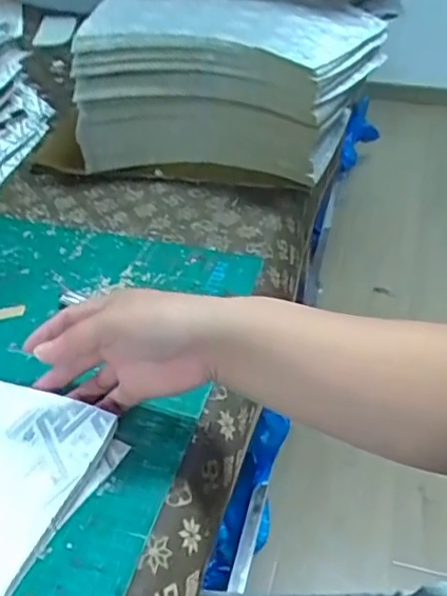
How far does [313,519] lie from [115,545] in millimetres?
925

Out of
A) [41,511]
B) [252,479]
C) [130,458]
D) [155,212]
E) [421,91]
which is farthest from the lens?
[421,91]

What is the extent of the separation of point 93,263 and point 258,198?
0.191 meters

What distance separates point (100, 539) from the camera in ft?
1.236

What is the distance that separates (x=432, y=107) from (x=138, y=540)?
1946 millimetres

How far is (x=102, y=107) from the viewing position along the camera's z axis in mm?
659

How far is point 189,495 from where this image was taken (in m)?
0.412

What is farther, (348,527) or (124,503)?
(348,527)

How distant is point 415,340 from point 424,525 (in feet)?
2.797

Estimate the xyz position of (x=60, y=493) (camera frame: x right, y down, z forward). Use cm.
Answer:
(-10.1, 12.2, 38.4)

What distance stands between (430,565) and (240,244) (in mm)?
824

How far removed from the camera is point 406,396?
38.4cm

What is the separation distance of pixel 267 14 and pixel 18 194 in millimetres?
326

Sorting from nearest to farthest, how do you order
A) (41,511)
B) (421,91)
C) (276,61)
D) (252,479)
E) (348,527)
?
(41,511) → (276,61) → (252,479) → (348,527) → (421,91)

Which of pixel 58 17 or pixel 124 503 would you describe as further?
pixel 58 17

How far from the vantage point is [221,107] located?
0.642 meters

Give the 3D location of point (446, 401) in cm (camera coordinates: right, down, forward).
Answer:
(13.6, 6.4, 38.1)

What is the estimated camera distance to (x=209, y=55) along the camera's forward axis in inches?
24.30

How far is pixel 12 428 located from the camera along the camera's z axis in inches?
16.60

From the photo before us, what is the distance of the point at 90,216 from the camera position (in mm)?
660

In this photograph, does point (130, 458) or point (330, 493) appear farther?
point (330, 493)

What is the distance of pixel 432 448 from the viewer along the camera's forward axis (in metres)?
0.391

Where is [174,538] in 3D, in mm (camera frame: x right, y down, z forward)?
(-31, 152, 389)
